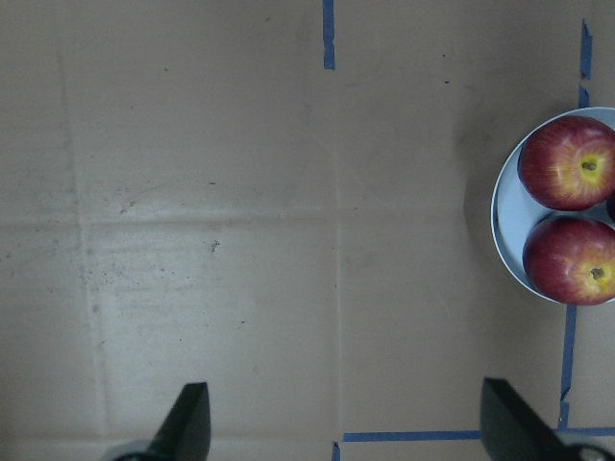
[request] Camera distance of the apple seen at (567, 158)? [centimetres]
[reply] roughly 34.7 cm
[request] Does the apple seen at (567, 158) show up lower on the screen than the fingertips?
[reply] no
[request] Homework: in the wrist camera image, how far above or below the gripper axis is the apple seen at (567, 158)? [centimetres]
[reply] up 9.5 cm
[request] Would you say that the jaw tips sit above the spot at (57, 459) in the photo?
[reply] yes
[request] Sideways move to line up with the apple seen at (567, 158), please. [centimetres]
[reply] right 18.8 cm
